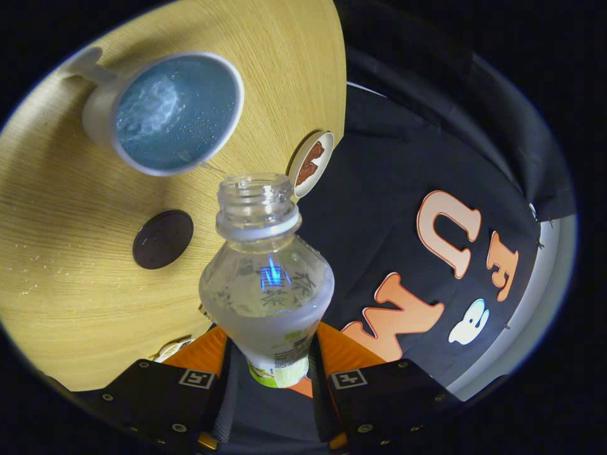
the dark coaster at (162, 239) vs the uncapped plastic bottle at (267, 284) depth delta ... 18.9 cm.
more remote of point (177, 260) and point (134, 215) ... Point (177, 260).
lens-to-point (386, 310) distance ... 60.4 cm.
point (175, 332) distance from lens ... 46.4 cm.
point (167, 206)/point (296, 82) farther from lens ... Point (296, 82).
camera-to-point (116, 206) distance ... 16.8 cm.
